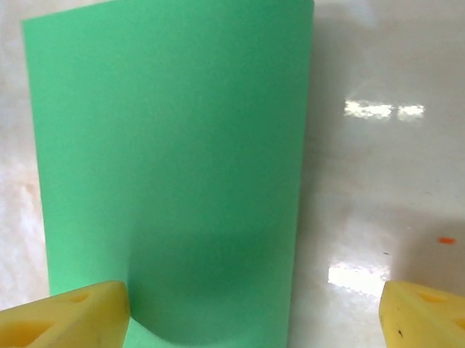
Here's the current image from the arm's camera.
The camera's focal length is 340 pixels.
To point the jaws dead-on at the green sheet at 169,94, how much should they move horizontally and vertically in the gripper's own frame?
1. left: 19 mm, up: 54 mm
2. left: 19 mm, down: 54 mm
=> 1.
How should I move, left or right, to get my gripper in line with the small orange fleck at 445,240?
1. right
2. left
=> 1.
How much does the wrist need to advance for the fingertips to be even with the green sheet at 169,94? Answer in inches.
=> 0.3 in.
